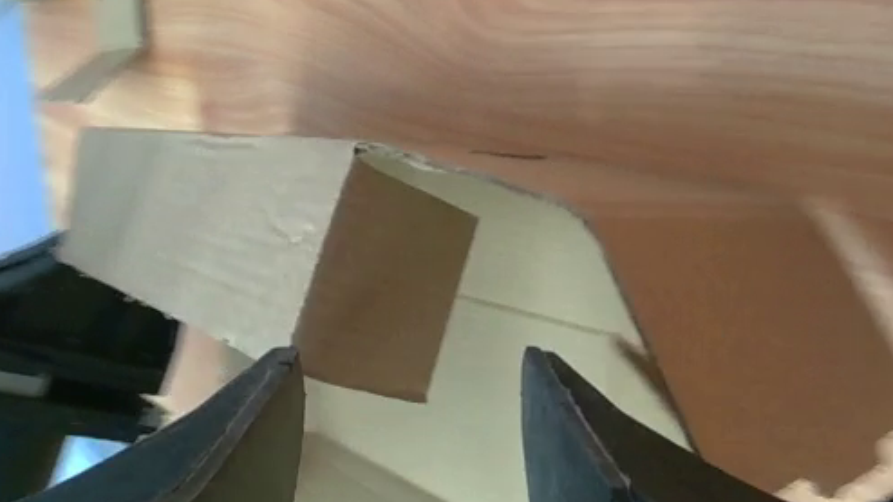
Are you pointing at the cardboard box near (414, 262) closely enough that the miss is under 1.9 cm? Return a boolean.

true

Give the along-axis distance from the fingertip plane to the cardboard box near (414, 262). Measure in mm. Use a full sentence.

The forward offset of the cardboard box near (414, 262) from the gripper's fingertips along the gripper's pointing direction is 30 mm.

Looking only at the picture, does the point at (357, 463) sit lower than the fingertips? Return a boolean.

True.

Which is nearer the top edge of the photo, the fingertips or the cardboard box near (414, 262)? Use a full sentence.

The cardboard box near (414, 262) is nearer the top of the photo than the fingertips.

